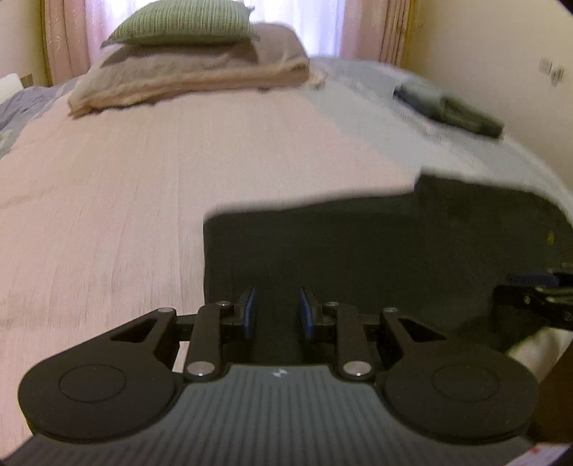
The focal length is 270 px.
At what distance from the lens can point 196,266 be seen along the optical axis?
0.728ft

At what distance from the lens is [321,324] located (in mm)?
99

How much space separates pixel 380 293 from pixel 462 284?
84 millimetres

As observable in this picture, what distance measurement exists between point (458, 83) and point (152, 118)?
7.097 ft

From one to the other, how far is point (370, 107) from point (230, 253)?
1.933ft

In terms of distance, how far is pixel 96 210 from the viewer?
0.272 metres

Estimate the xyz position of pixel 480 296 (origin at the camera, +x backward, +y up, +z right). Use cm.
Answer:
(-17.6, -5.9, 17.0)

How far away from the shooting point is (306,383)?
5.7 centimetres

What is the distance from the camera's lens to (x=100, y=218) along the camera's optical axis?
0.262 meters

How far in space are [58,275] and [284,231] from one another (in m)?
0.231

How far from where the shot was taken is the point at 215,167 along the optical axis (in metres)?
0.348

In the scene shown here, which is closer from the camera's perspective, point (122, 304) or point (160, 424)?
point (160, 424)

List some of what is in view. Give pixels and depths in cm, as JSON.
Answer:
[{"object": "green stripy pillow", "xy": [186, 21], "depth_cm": 51.0}, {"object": "beige blanket", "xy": [189, 75], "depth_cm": 57.9}, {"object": "bed cover", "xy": [125, 200], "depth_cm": 28.8}]

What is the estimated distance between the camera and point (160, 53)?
55.0 cm

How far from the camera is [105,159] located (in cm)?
36.3

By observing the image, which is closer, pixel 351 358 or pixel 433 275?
pixel 351 358

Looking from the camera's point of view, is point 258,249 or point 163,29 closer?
point 258,249

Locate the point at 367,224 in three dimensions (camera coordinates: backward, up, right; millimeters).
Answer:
(-225, 3, 76)
